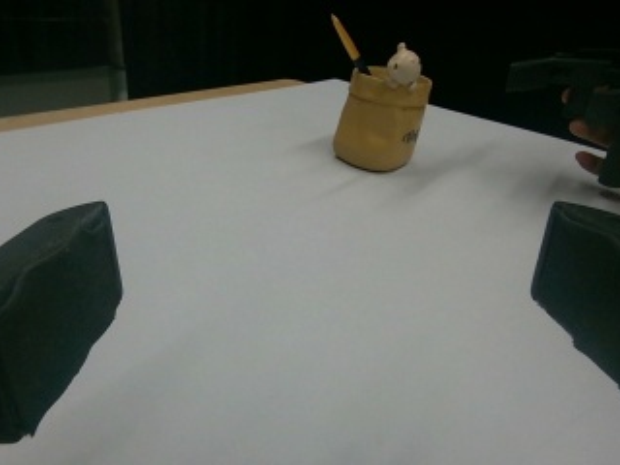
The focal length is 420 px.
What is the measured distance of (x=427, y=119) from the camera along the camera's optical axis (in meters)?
0.596

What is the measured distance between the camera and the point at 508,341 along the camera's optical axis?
213 millimetres

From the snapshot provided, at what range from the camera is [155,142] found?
387 millimetres

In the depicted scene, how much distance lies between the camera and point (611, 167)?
36.4 centimetres

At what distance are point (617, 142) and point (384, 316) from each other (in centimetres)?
27.9

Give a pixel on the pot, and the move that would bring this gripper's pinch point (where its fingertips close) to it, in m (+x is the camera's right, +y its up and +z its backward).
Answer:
(380, 121), offset (0.054, 0.102, -0.250)

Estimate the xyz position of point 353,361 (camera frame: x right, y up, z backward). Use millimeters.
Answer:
(19, -58, -189)

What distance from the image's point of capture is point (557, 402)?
184 millimetres

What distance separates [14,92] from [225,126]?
4.698 ft

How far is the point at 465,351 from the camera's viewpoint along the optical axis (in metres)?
0.204

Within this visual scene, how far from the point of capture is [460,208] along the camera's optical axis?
1.135 feet

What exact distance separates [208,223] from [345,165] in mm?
168

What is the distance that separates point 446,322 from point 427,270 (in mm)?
46

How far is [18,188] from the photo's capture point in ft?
0.923

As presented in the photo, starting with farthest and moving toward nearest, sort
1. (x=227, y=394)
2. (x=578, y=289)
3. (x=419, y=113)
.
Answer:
(x=419, y=113) > (x=227, y=394) > (x=578, y=289)

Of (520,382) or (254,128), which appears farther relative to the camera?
(254,128)

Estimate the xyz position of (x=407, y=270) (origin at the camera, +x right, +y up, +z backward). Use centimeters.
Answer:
(5.9, -2.3, -25.7)
